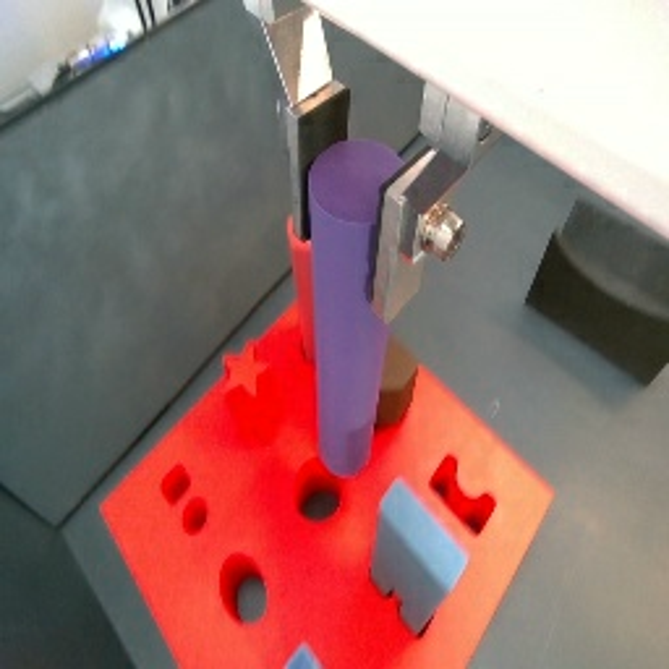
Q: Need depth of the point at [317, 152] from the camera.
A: The camera is 14.6 cm from the point at [317, 152].
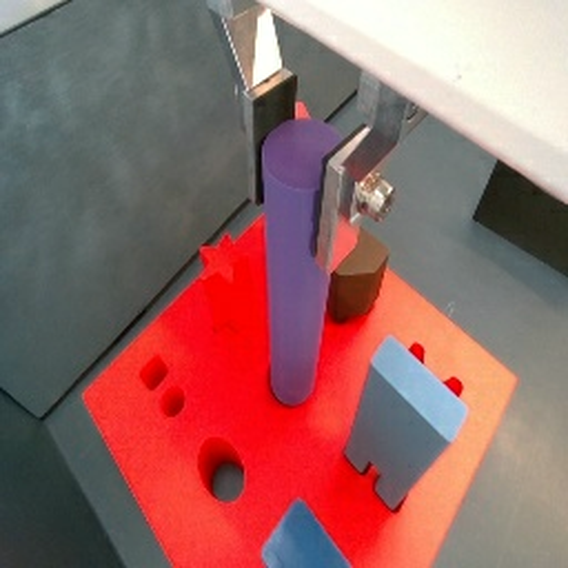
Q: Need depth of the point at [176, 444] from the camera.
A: The camera is 24.0 cm from the point at [176, 444].
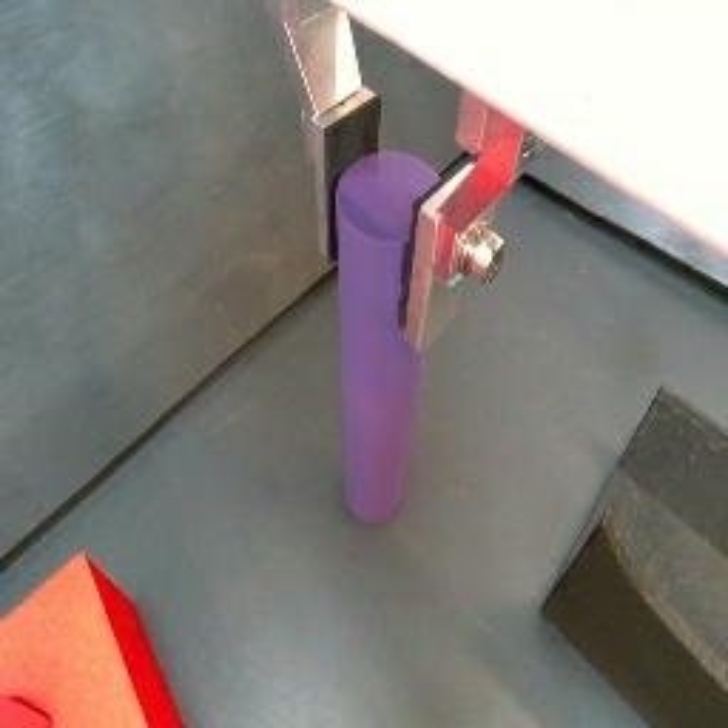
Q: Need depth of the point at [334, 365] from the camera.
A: The camera is 29.6 cm from the point at [334, 365].
